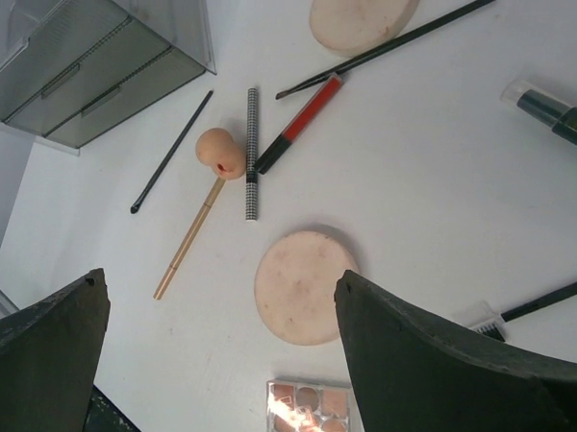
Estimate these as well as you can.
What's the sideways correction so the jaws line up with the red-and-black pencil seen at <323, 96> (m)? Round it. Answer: Right 0.08 m
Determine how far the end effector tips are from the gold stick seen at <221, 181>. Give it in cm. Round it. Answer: 26 cm
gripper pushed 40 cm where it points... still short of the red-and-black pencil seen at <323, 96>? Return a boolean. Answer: False
